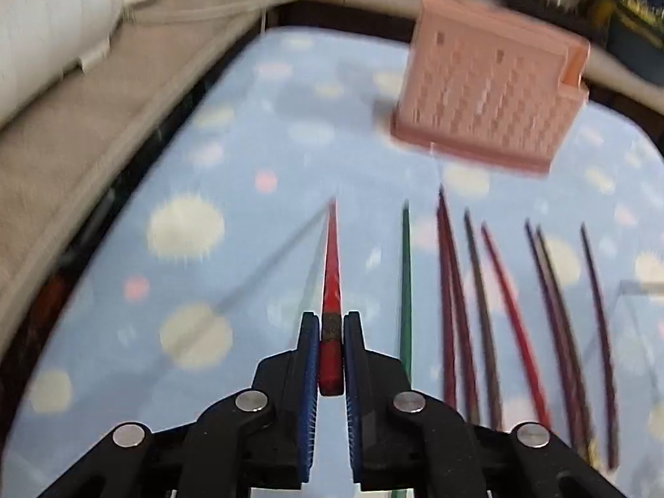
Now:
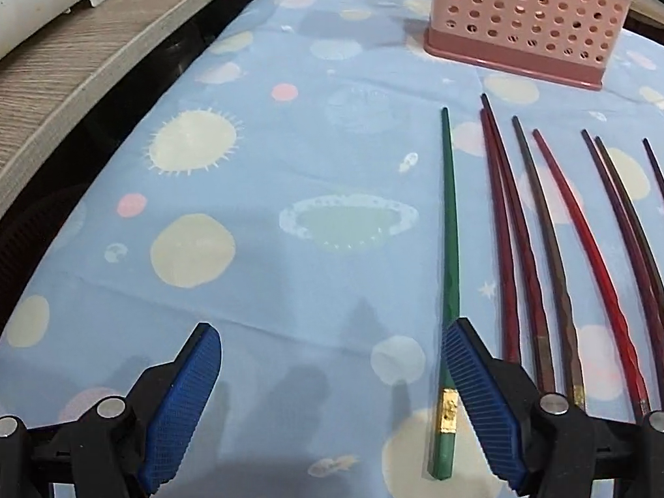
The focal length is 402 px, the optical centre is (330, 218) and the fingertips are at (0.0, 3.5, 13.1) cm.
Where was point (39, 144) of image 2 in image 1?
[57, 241]
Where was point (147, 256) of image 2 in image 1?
[155, 340]
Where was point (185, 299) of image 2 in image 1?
[194, 379]
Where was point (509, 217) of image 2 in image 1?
[454, 310]
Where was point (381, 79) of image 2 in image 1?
[351, 170]
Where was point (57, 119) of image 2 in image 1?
[71, 217]
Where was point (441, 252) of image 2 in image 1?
[397, 342]
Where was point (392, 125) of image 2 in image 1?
[359, 218]
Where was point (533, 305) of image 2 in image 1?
[468, 385]
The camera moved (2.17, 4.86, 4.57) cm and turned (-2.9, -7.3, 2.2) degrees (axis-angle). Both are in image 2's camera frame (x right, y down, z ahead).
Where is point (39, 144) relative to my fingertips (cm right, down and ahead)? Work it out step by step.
In image 1: (57, 241)
Lens distortion: too large to triangulate
Estimated depth ≈ 17.8 cm
Right of the camera ≈ -16.2 cm
Down from the camera ≈ -4.1 cm
From the fingertips = (right, down, depth) − fingertips = (-16.2, -4.1, 17.8) − (0.0, 3.5, 13.1) = (-16.2, -7.6, 4.7) cm
Would closing now pinch that exact spot? no
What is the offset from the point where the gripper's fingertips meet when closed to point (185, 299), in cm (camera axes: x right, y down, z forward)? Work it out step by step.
In image 1: (194, 379)
Lens distortion: too large to triangulate
Estimated depth ≈ 18.8 cm
Right of the camera ≈ -7.2 cm
Down from the camera ≈ 4.0 cm
From the fingertips = (right, down, depth) − fingertips = (-7.2, 4.0, 18.8) − (0.0, 3.5, 13.1) = (-7.2, 0.5, 5.7) cm
Would closing now pinch that exact spot? no
